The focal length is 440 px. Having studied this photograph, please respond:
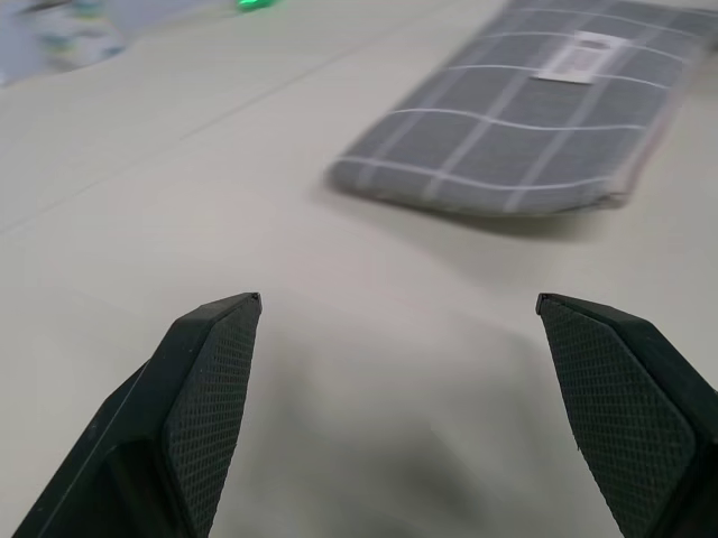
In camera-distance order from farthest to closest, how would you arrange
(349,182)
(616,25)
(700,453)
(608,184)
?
(616,25), (349,182), (608,184), (700,453)

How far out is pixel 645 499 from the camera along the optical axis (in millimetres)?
65

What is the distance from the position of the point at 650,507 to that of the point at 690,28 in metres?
0.298

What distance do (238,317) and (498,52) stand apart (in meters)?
0.250

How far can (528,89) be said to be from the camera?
0.749 feet

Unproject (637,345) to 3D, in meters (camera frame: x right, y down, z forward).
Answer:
(0.045, 0.012, 0.070)

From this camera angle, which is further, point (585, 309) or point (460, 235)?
point (460, 235)

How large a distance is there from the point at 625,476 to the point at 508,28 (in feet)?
0.958

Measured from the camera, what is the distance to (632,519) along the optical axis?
7.0 cm

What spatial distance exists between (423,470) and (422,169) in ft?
0.403

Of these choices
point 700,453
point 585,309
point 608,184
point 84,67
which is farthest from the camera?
point 84,67

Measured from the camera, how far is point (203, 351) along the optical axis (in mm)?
70

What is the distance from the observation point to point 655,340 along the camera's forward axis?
0.233 feet

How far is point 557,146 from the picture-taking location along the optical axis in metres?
0.186

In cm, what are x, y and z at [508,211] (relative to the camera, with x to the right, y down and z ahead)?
(5.4, -2.1, 15.9)

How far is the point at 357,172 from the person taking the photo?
0.200 m

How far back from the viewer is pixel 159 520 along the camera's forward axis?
60 millimetres

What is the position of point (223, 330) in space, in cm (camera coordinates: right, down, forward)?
(-2.4, 1.1, 7.9)

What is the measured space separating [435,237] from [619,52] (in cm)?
17.2

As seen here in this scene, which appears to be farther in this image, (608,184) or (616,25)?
(616,25)

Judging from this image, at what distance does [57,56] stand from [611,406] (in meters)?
0.602

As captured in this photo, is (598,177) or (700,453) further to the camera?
(598,177)

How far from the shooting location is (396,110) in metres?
0.240
